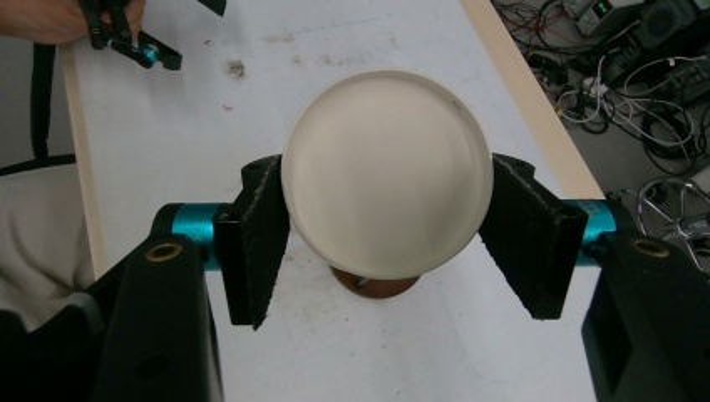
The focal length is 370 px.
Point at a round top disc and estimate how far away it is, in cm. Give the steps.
Location: (387, 164)
Endpoints: (313, 101), (461, 249)
Apparent size = sqrt((461 - 313)**2 + (249 - 101)**2) = 209 px
Real size ~ 5.6 cm
Distance = focal length * real size / apparent size = 370 * 5.6 / 209 = 9.9 cm
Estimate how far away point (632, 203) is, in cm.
112.0
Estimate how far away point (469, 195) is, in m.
0.099
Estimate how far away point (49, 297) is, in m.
0.450
